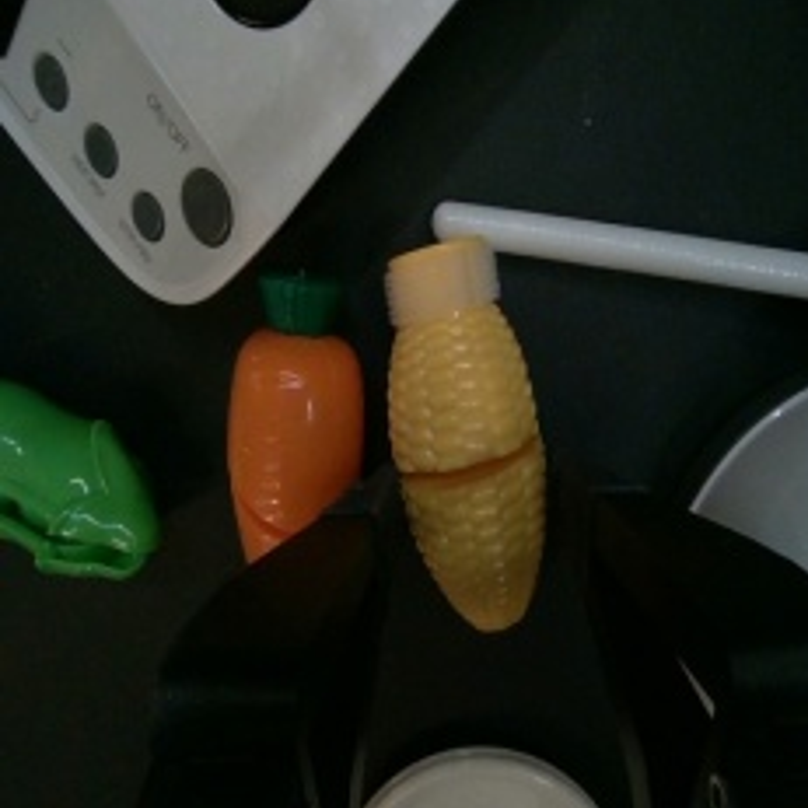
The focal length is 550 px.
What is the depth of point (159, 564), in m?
0.180
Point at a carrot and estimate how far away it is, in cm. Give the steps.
Pixel: (295, 445)
Edges: (229, 419), (362, 419)
Apparent size = 362 − 229 = 133 px
Physical size ≈ 3.3 cm
Depth = focal length × physical size / apparent size = 550 × 3.3 / 133 = 13.6 cm
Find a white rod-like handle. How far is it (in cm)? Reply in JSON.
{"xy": [683, 253], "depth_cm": 14.4}
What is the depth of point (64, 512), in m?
0.154
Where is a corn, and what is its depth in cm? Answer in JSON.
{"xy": [466, 428], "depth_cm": 13.0}
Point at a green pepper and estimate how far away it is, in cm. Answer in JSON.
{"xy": [71, 487], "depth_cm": 15.4}
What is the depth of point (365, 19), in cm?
11.5
